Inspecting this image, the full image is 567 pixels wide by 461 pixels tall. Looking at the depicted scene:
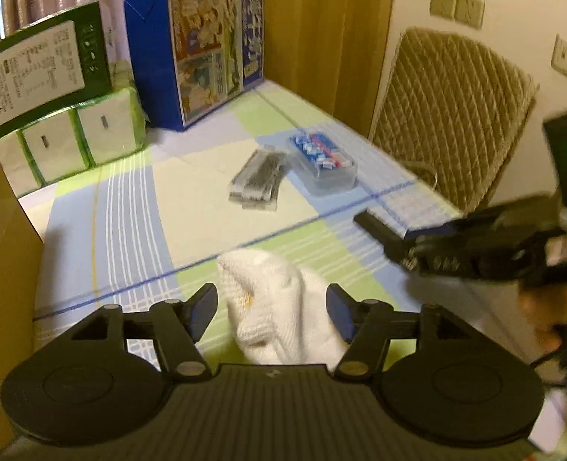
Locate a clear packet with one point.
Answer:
[256,178]

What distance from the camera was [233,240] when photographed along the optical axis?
24.9cm

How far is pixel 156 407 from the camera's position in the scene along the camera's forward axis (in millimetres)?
45

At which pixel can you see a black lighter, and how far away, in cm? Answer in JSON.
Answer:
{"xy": [374, 227], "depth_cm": 25.9}

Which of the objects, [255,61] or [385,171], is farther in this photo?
[255,61]

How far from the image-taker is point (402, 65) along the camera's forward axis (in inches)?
25.50

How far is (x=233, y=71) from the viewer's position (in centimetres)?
44.0

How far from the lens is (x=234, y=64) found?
0.43 m

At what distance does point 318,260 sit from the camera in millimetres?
239

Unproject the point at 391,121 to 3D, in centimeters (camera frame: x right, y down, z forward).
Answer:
(33.2, -33.1, 76.3)

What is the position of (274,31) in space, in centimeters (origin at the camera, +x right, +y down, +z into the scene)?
(-1.8, -45.9, 52.6)

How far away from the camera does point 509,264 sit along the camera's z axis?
0.363 ft

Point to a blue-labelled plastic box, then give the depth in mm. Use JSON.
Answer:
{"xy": [323, 163], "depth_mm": 285}

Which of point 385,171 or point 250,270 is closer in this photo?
point 250,270

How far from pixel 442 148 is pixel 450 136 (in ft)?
0.14

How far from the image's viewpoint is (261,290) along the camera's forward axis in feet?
0.48

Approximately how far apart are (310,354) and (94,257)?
0.702ft

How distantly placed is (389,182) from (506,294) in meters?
0.19

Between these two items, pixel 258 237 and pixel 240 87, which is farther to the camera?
pixel 240 87

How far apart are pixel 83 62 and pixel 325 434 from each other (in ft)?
1.27
